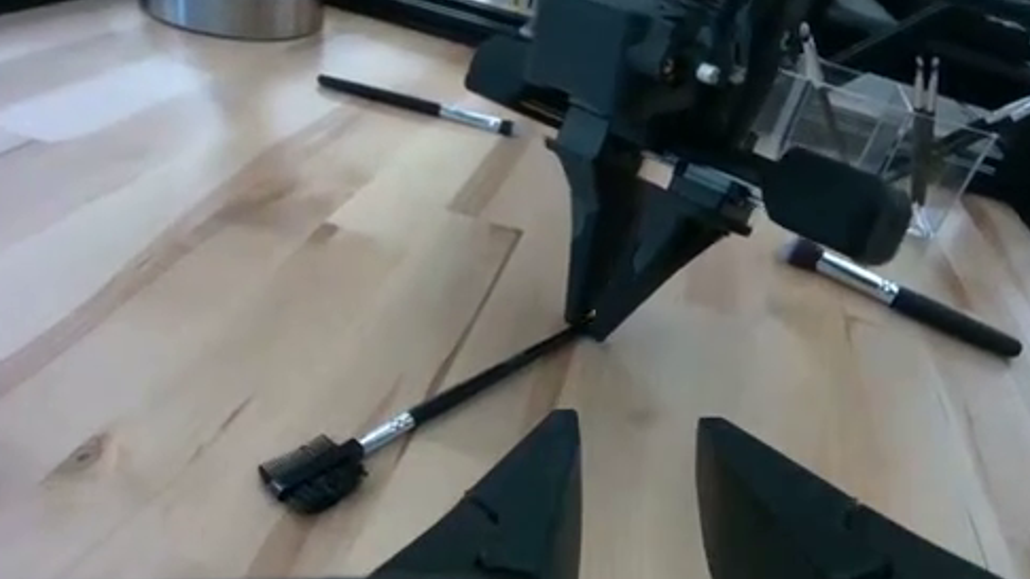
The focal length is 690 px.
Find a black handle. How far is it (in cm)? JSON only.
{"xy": [939, 317], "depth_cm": 38.5}
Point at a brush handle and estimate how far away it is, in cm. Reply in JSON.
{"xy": [458, 393], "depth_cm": 24.8}
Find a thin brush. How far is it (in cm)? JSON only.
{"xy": [312, 478], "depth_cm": 20.3}
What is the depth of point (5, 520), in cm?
17.3
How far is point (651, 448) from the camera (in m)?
0.254
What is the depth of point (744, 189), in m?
0.238
